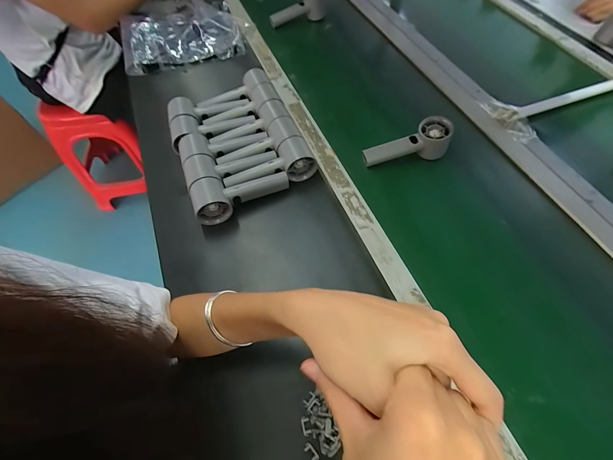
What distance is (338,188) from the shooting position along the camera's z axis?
0.522m

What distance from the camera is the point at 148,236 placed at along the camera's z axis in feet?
4.922

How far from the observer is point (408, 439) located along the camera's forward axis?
129 mm

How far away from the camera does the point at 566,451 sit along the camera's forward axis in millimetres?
335

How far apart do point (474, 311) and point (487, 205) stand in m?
0.232

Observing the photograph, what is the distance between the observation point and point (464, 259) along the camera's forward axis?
527 mm

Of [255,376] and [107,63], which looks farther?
[107,63]

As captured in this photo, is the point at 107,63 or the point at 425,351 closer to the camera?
the point at 425,351

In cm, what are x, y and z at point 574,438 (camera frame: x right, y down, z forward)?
(30.6, 23.9, 33.9)

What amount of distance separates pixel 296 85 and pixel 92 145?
122.0cm

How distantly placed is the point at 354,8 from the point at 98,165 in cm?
137.4

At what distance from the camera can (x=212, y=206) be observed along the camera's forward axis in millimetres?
468

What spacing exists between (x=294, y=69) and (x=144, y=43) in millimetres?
358

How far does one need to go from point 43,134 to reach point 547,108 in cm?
174.2

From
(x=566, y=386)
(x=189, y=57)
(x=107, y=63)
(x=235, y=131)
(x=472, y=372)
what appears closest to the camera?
(x=472, y=372)

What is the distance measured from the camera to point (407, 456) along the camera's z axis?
0.413ft

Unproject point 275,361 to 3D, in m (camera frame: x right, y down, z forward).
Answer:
(-0.044, 0.192, 0.435)

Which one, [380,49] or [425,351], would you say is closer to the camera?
[425,351]

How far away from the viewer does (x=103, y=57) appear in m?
0.896

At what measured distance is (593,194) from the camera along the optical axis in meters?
0.510

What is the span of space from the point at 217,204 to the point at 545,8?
1013 millimetres

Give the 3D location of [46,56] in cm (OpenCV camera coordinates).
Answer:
(-68.8, -45.8, 78.5)

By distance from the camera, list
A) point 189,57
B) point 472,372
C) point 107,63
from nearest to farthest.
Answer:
point 472,372
point 189,57
point 107,63
